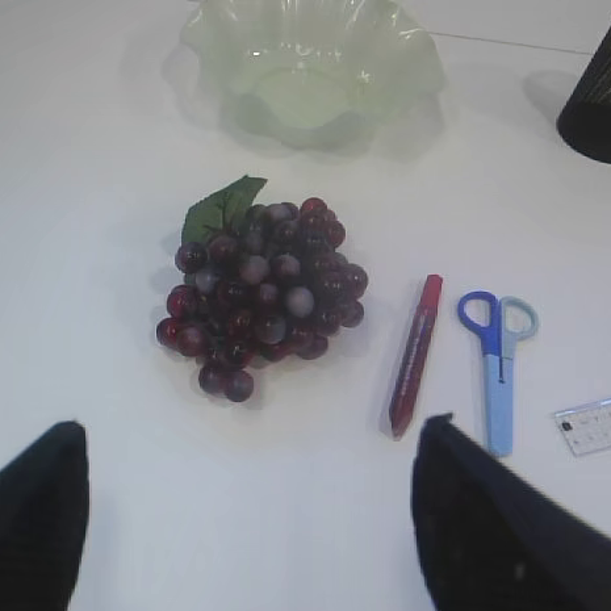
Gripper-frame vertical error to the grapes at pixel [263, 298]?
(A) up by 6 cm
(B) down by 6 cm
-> (B)
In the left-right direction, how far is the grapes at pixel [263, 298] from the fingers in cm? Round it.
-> right by 1 cm
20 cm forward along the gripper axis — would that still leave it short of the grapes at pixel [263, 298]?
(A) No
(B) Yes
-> (B)
